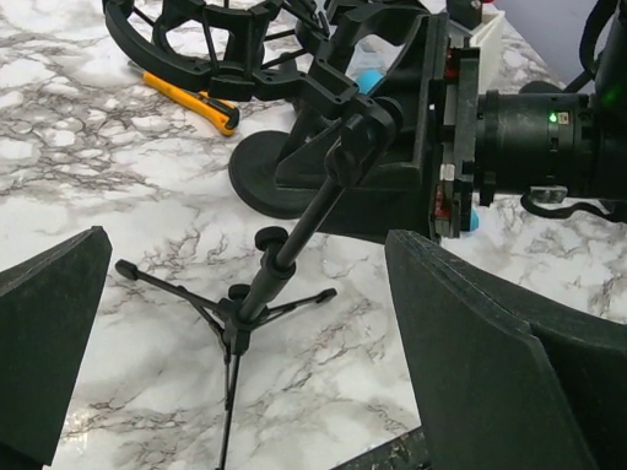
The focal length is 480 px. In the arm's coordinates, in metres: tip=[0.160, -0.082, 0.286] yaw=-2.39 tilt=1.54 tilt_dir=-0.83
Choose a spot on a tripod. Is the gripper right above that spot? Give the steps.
Tripod: pixel (369, 124)
Where the gripper would land: (163, 424)
Gap right in the picture ≈ 0.039 m
Gap up in the picture ≈ 0.047 m
Picture right, in the arm's axes = (cos(yaw), sin(yaw)) = (cos(-2.39), sin(-2.39)) = (-0.731, -0.683)
Picture up, in the arm's axes = (-sin(yaw), cos(yaw)) = (0.683, -0.731)
Move = gap right * picture right + gap up * picture up = 0.039 * (-0.731, -0.683) + 0.047 * (0.683, -0.731) = (0.004, -0.061) m
Goal = tip + move = (0.160, -0.082) + (0.004, -0.061) = (0.164, -0.143) m
Distance to move = sqrt(0.004^2 + (-0.061)^2) = 0.061 m
Lined up (within 0.02 m)? 0.061 >= 0.02, so no
